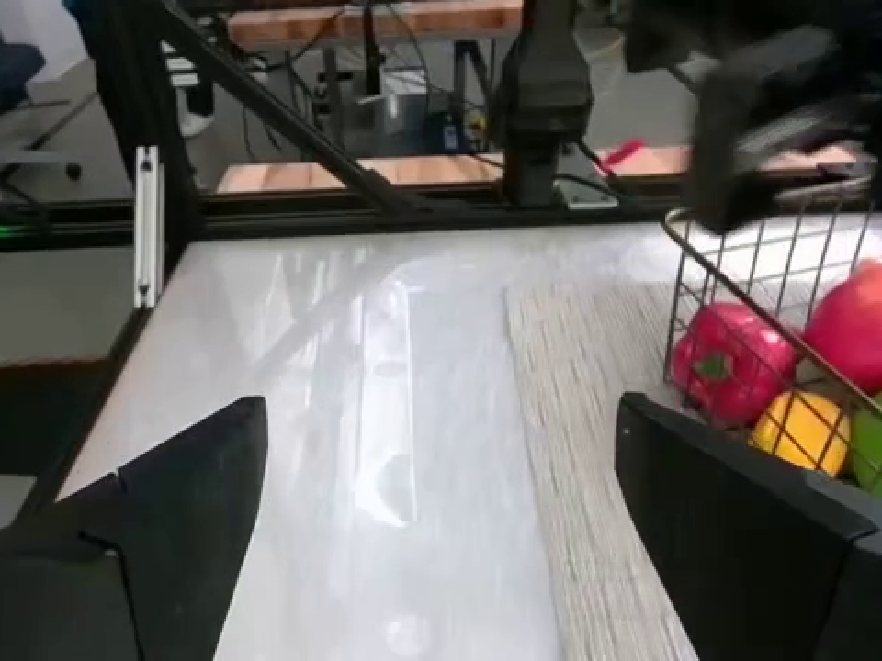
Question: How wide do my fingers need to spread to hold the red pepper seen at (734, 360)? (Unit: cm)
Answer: 6.8 cm

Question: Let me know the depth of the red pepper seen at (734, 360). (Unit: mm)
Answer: 374 mm

